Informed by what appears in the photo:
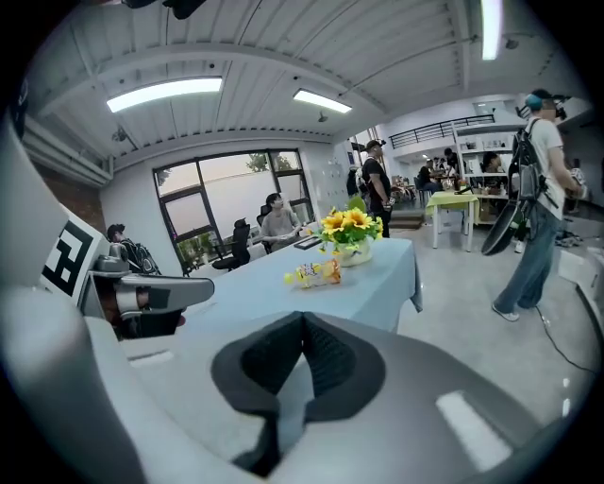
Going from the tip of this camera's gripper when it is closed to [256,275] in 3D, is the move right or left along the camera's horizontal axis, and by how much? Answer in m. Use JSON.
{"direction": "left", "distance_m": 0.180}

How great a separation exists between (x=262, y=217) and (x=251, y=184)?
1452mm

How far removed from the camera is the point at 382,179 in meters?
1.62

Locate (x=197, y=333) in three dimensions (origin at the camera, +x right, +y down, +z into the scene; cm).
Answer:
(-26.5, 23.0, 27.0)

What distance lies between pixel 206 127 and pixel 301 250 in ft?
9.85

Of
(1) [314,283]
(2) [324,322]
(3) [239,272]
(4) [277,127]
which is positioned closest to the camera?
(2) [324,322]

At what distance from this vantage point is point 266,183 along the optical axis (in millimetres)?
3326

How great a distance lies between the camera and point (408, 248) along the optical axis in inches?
17.15

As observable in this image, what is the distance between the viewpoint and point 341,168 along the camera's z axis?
371.8 cm

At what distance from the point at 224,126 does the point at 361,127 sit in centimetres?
339.5

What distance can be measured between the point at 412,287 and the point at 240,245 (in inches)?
93.23

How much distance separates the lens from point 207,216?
2651 millimetres

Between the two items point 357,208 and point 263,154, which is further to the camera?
point 263,154

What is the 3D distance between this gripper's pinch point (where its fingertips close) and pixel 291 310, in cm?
22.8

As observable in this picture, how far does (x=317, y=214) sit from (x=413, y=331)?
3.52 meters

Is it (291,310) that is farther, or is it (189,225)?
(189,225)

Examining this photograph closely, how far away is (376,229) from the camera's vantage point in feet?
1.25

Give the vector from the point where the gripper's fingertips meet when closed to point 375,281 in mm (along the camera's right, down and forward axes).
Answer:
(187, 47, 221)

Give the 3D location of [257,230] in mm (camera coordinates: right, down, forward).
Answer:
(-1098, -261, 3272)

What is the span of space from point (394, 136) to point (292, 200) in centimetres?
471.9

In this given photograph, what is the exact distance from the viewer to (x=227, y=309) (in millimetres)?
353

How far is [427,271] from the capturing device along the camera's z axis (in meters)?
1.31

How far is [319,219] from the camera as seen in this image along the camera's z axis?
398.7 cm

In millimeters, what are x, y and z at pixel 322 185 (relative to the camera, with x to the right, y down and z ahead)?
(483, -1424, 3497)

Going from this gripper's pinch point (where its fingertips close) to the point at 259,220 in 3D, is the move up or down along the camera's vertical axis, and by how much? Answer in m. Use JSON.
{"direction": "up", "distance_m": 0.382}

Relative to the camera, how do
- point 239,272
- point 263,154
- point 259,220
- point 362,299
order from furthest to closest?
point 263,154, point 259,220, point 239,272, point 362,299

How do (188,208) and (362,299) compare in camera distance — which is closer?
(362,299)
